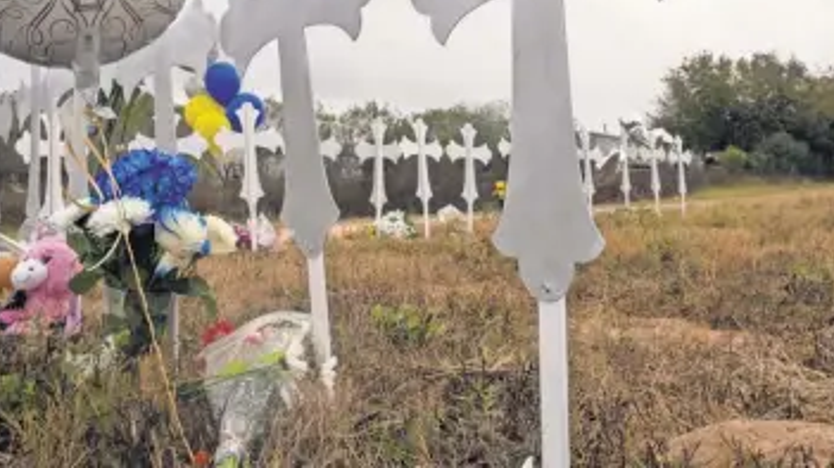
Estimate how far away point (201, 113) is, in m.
3.734
